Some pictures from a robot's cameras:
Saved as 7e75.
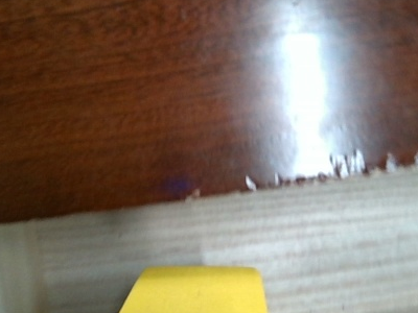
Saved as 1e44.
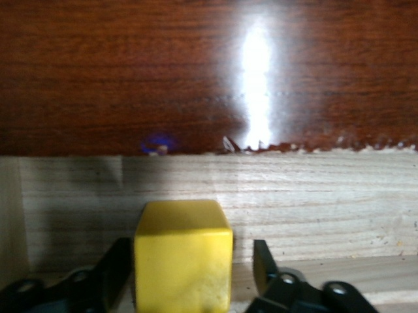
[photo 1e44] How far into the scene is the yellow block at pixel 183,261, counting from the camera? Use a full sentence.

From the lens, the yellow block at pixel 183,261 is about 126 millimetres away.

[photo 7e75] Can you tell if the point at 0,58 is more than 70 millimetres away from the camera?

Yes.

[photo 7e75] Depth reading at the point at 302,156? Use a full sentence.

The camera sees the point at 302,156 at a depth of 151 millimetres.

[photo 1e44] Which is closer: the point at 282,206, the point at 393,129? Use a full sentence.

From the camera's viewpoint, the closer of the point at 282,206 and the point at 393,129 is the point at 393,129.

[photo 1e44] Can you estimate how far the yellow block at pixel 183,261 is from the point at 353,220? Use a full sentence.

Going straight from the point at 353,220 to the yellow block at pixel 183,261 covers 136 millimetres.

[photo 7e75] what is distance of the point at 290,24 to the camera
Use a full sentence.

The range from the camera to the point at 290,24 is 152 millimetres.

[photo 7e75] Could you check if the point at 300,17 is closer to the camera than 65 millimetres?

No.

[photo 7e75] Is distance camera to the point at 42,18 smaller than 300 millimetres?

Yes.

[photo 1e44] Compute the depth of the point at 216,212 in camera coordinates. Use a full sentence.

The point at 216,212 sits 149 millimetres from the camera.

